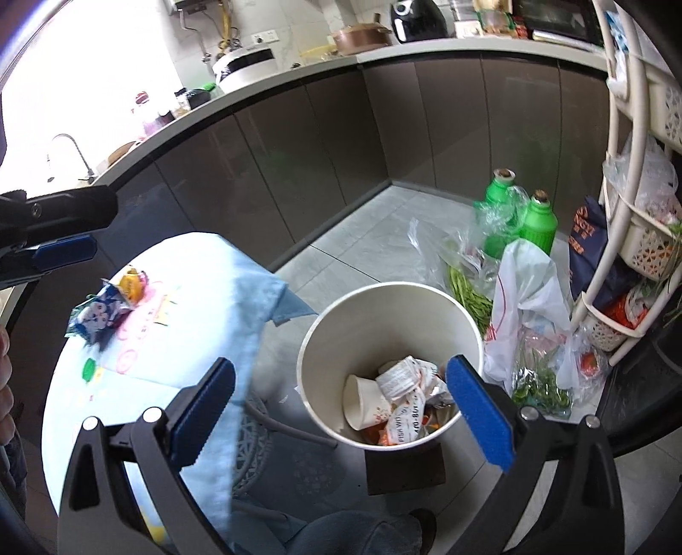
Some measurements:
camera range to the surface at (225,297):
23.4 cm
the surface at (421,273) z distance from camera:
94.0 cm
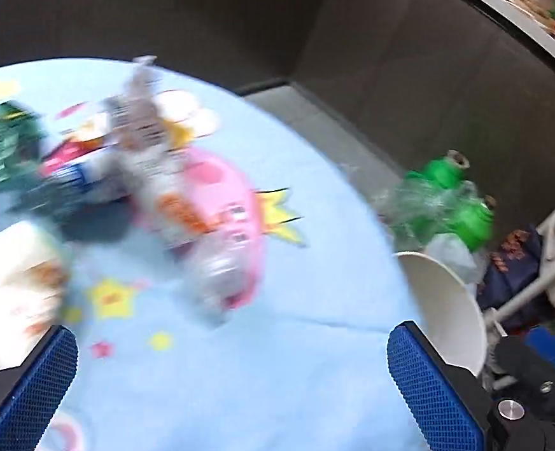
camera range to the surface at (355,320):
29.0 cm
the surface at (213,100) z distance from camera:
40.4 cm
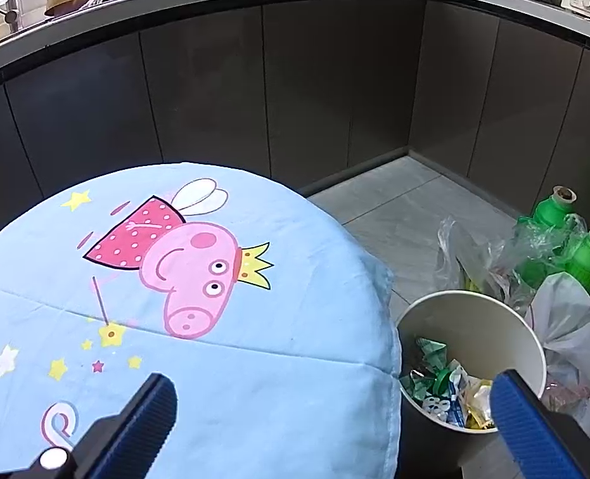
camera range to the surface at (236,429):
25.8 cm
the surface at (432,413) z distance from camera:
41.5 cm
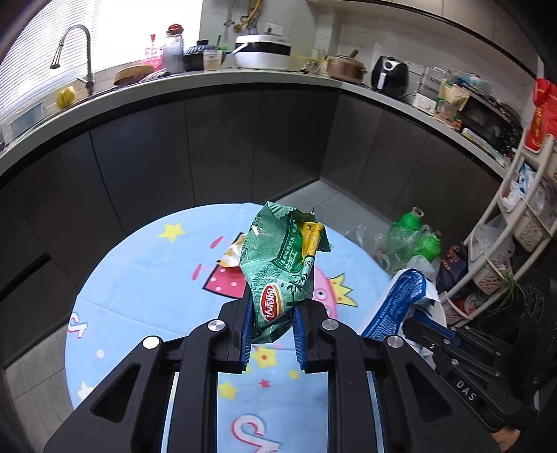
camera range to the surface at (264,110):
84.1 cm
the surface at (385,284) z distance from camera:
32.7 cm
